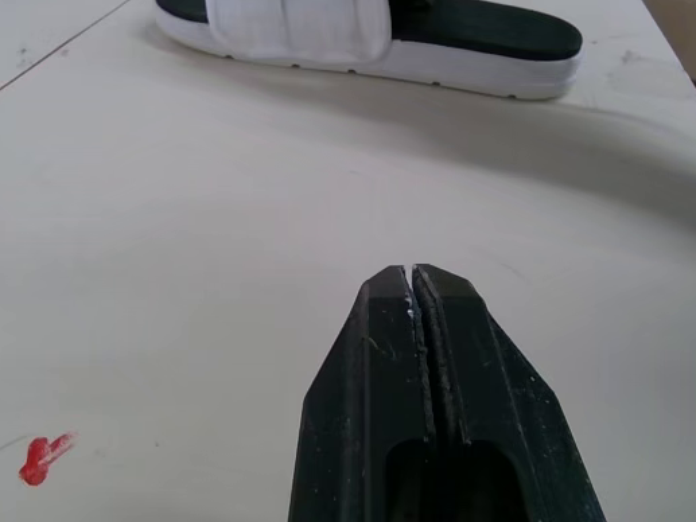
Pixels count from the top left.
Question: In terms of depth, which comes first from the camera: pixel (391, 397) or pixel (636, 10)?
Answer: pixel (391, 397)

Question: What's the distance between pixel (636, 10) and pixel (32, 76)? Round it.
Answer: 18 inches

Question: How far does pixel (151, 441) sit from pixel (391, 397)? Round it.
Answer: 4 inches

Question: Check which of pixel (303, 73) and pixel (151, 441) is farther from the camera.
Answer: pixel (303, 73)

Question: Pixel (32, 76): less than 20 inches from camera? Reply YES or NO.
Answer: YES

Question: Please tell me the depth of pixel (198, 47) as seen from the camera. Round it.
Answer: 12 inches

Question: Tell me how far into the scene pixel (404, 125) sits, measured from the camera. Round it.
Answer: 11 inches

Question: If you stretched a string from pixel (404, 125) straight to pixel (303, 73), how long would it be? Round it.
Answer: 3 inches

